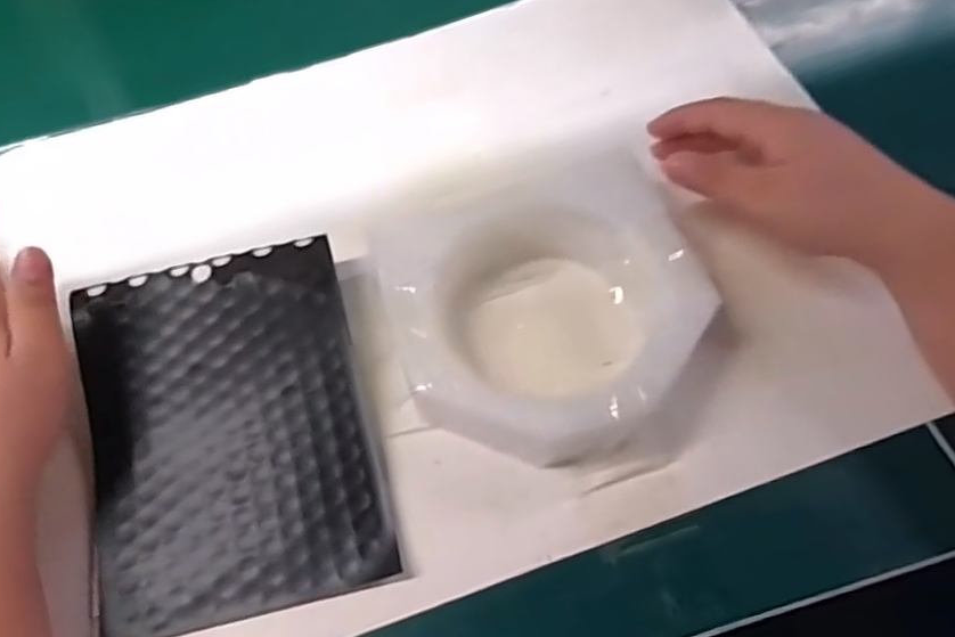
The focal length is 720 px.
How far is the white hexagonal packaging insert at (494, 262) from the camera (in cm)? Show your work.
Edges: (405, 377), (707, 271)
Real size ≈ 15.6 cm
Size in the image = √((707 - 405)² + (377 - 271)²) = 320 px
Distance from the camera = focal length · real size / size in the image = 720 · 15.6 / 320 = 35.1 cm
